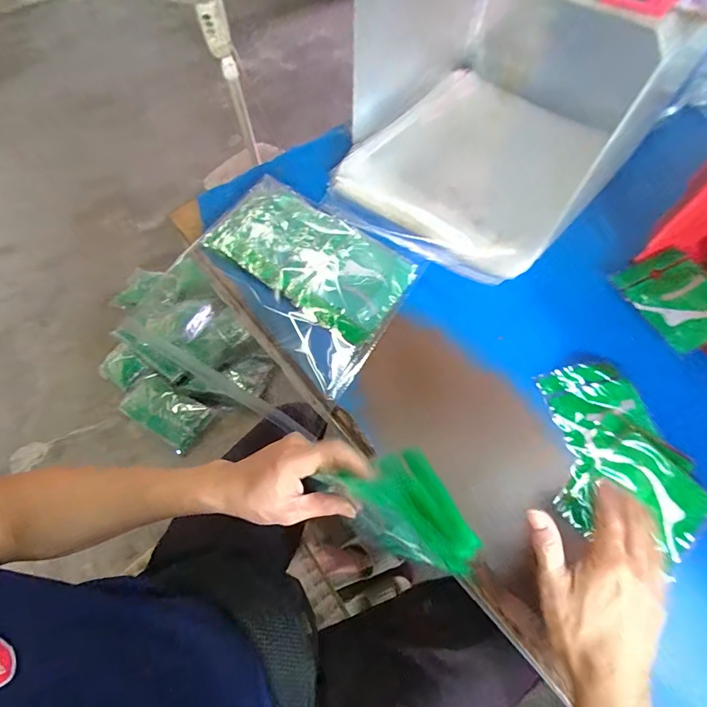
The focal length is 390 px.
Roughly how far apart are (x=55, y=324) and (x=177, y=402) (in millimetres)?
618

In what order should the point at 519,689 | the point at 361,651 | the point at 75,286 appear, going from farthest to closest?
the point at 75,286
the point at 361,651
the point at 519,689

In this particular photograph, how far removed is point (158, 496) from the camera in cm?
37.1

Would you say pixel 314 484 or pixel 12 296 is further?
pixel 12 296

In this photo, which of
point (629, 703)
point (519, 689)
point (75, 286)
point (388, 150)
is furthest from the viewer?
point (75, 286)

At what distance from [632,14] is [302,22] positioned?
6.937 feet

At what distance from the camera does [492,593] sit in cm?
39.0

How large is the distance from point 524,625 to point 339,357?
0.332m

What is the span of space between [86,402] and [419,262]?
122.9cm

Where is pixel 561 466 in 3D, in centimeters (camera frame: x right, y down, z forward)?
(22.8, 12.4, 43.3)

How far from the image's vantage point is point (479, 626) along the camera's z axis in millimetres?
443

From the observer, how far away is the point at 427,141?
687 millimetres

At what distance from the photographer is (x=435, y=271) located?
21.38 inches

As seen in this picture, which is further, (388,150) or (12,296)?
(12,296)

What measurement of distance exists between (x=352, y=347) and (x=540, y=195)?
53.5 cm

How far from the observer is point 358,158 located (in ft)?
2.021

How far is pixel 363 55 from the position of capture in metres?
0.558

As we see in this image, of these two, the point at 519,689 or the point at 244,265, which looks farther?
the point at 244,265

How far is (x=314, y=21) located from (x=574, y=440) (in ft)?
7.661

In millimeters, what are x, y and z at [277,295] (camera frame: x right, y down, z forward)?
(-101, -78, 525)

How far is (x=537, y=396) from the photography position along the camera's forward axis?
477 millimetres

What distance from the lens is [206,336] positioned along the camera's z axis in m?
1.197

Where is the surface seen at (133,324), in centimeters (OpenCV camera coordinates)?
(-70.9, -9.6, 126.4)
